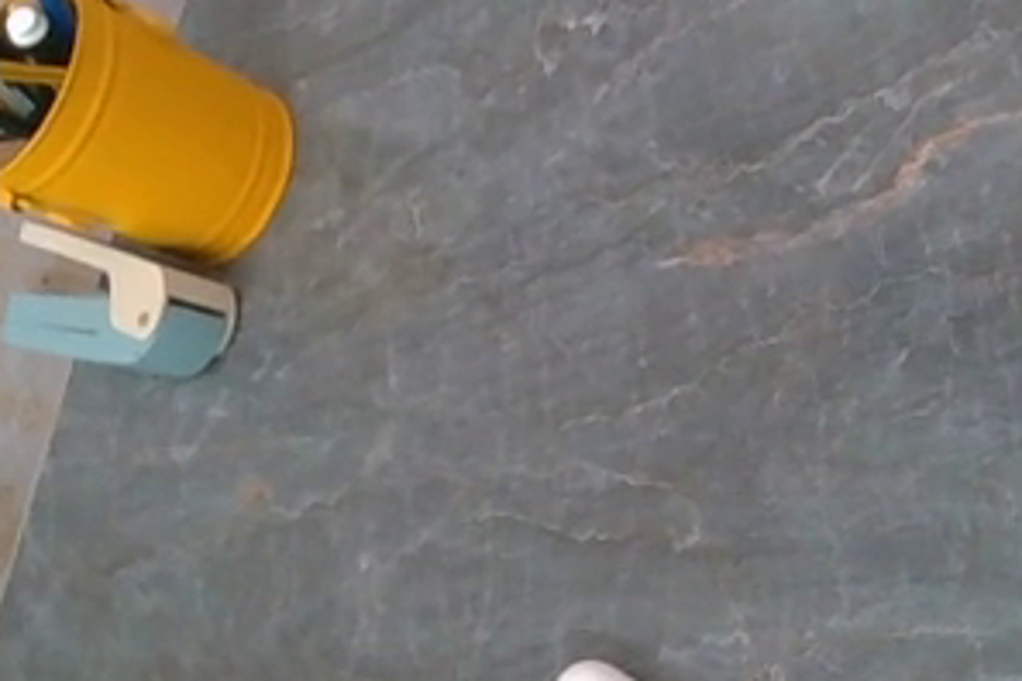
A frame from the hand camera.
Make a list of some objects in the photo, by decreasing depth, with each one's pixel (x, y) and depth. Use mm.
- blue and beige stapler: [153, 318], 591 mm
- pen: [29, 29], 527 mm

